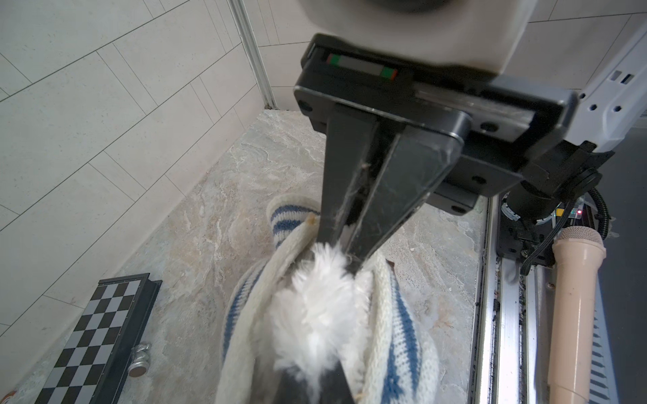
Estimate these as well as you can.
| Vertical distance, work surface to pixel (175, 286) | 0.000 m |
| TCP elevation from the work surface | 0.292 m |
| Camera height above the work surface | 0.395 m |
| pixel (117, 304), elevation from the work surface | 0.038 m |
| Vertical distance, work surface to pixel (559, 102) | 0.343 m |
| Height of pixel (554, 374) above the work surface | 0.024 m |
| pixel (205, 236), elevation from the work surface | 0.000 m |
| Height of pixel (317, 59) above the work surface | 0.357 m |
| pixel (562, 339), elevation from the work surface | 0.030 m |
